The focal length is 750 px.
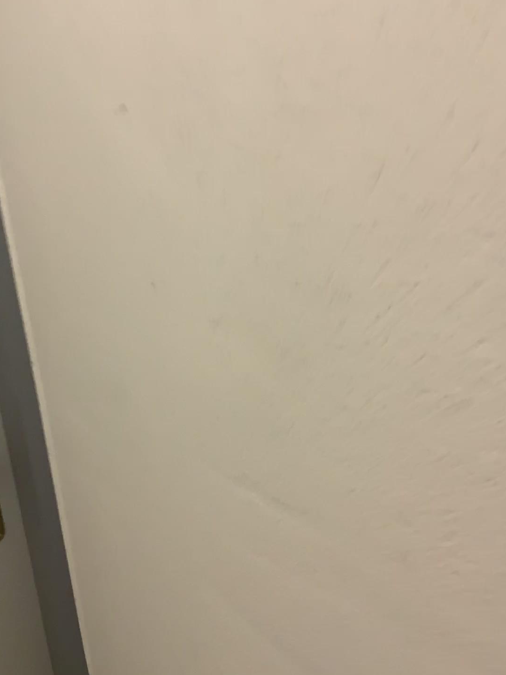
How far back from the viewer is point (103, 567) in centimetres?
103

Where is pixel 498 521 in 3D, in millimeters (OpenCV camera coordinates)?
(134, 101, 416)

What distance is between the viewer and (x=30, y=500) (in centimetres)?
115

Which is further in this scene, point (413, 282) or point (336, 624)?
point (336, 624)

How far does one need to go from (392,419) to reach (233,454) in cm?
21

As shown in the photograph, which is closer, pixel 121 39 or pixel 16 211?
pixel 121 39

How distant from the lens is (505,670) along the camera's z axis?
44 cm

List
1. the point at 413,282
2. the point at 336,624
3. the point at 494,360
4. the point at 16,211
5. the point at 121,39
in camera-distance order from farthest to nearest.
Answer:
the point at 16,211 > the point at 121,39 > the point at 336,624 > the point at 413,282 > the point at 494,360

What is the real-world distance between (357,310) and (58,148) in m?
0.47

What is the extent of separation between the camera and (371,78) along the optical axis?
0.41 metres

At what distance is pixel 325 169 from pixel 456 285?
0.12 meters

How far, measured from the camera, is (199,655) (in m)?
0.83

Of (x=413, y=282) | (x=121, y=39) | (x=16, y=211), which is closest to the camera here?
(x=413, y=282)

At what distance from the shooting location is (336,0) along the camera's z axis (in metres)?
0.42

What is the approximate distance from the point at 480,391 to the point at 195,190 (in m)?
0.29

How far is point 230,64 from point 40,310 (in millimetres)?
556

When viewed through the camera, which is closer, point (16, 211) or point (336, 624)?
point (336, 624)

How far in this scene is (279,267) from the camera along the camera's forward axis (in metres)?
0.52

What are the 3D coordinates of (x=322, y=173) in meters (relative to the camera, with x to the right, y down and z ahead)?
(0.04, -0.10, 0.47)

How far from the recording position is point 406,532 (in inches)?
19.1

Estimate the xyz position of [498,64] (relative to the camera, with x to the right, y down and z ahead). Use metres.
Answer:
(0.11, -0.13, 0.35)

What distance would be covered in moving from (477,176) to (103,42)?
43cm

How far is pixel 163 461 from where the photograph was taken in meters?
0.78
